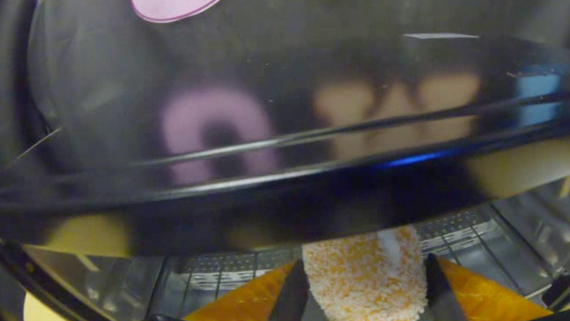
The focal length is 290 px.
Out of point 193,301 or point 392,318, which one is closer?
point 392,318

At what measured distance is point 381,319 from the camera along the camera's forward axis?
98 millimetres

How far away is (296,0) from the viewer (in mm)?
435

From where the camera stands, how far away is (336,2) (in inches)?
16.94

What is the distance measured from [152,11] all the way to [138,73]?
14.5 cm

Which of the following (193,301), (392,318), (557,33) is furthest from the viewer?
(557,33)

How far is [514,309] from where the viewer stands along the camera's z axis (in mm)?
63

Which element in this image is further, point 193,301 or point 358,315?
point 193,301

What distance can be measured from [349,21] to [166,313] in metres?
0.545

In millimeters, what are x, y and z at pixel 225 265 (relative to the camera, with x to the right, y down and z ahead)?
(-63, 112, 256)

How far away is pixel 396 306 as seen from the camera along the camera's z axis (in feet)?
0.320

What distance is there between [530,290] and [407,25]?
50.9 cm

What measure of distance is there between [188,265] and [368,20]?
502mm

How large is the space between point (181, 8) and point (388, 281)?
1.881 ft

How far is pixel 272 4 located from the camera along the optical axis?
443 mm

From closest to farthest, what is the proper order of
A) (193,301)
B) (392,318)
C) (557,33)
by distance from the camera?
1. (392,318)
2. (193,301)
3. (557,33)

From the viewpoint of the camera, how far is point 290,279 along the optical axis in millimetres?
119

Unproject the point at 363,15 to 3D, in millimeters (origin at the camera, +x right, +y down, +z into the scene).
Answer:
(122, -296, 439)

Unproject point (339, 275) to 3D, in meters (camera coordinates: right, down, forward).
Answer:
(0.019, 0.054, 0.107)

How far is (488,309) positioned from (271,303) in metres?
0.080

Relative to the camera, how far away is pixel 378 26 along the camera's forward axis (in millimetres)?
447

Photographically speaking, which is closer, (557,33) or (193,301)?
(193,301)

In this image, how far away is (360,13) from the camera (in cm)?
43.8
